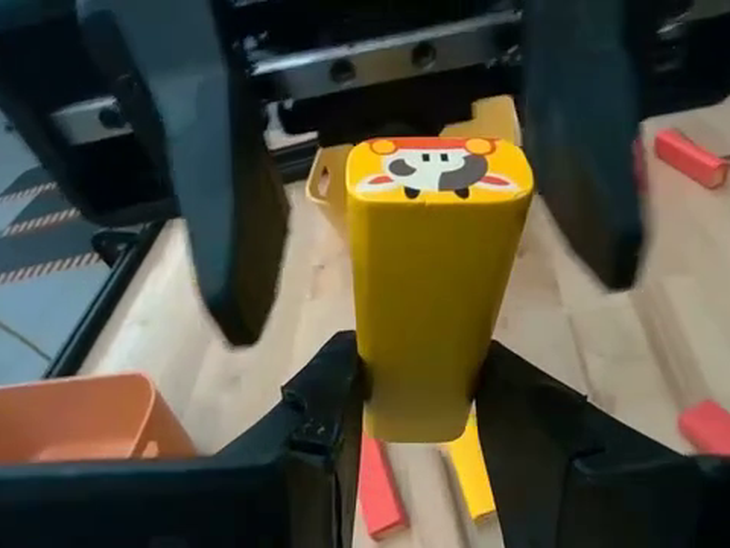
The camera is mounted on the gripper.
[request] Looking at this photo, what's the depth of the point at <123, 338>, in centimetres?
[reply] 54.4 cm
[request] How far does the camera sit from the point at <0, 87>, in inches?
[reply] 4.6 in
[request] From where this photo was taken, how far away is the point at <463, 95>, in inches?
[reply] 5.4 in
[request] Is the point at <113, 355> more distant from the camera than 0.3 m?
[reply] Yes
